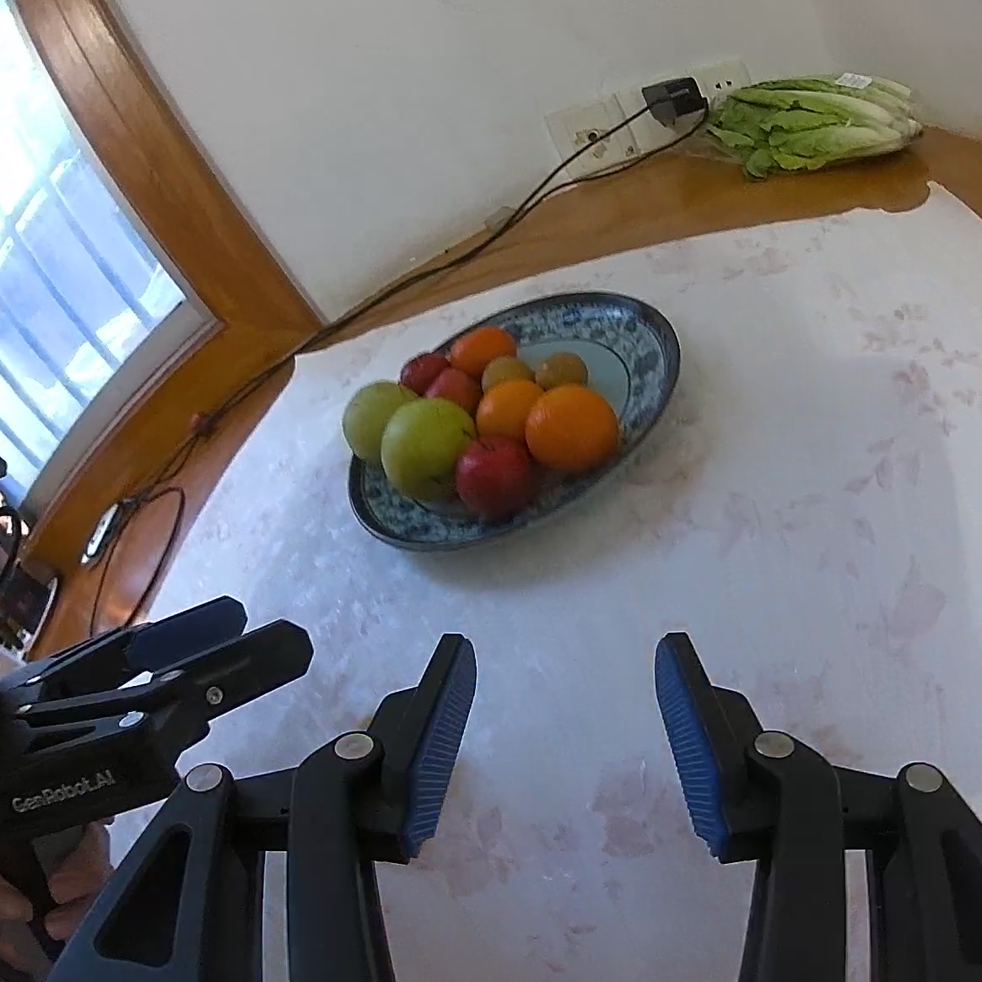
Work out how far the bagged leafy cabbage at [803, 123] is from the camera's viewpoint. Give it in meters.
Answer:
about 0.326 meters
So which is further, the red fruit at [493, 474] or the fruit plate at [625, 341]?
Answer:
the fruit plate
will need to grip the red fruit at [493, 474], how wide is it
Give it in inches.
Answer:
about 1.3 inches
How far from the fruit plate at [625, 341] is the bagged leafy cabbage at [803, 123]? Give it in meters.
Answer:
about 0.327 meters
